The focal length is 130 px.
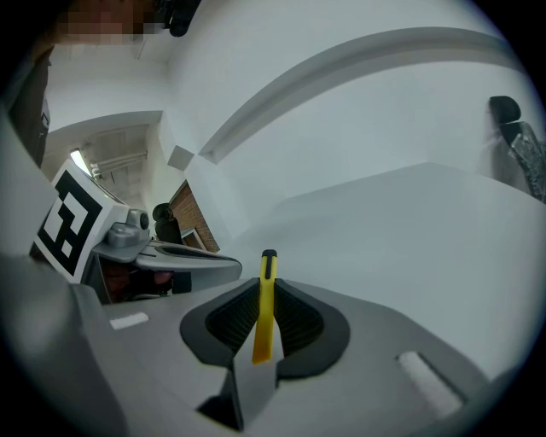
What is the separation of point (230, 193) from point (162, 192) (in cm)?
212.7

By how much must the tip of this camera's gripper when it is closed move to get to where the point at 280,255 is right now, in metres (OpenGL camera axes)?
(0.026, -0.046, -0.208)

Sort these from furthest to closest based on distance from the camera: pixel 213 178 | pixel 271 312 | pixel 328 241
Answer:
1. pixel 213 178
2. pixel 328 241
3. pixel 271 312

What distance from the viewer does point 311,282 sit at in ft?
0.650

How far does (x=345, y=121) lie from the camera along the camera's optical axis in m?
0.593

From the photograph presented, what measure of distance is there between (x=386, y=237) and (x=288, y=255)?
0.705ft

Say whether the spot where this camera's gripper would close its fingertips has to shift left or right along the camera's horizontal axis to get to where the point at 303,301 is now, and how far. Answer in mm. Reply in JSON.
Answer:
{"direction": "right", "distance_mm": 26}

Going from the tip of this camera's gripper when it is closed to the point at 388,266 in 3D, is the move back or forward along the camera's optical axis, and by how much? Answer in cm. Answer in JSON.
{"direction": "forward", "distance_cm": 4.1}

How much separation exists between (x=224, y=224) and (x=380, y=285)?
130.2 cm

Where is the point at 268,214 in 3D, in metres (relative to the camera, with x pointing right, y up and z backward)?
(-0.025, 0.009, -0.762)

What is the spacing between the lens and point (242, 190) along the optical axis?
1.223 metres

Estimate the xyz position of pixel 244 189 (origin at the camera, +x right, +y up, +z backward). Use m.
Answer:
(-0.270, 0.253, -1.207)

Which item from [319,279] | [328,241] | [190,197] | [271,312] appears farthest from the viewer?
[190,197]

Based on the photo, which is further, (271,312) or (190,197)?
(190,197)

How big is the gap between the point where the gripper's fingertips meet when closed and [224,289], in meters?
0.036

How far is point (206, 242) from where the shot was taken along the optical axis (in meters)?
2.250

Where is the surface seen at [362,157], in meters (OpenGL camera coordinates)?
(0.531, 0.348, -0.634)

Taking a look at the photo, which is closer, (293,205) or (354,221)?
(354,221)

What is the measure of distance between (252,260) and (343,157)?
2.535 ft

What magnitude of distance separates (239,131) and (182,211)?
7.002 feet

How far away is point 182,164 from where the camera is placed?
4.026 ft

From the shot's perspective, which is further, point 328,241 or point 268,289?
point 328,241

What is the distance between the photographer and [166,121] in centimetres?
91.0

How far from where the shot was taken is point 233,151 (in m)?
1.087

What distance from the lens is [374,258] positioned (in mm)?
176

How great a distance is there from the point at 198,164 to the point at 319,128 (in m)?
1.124

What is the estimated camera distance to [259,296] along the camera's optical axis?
10.4 cm
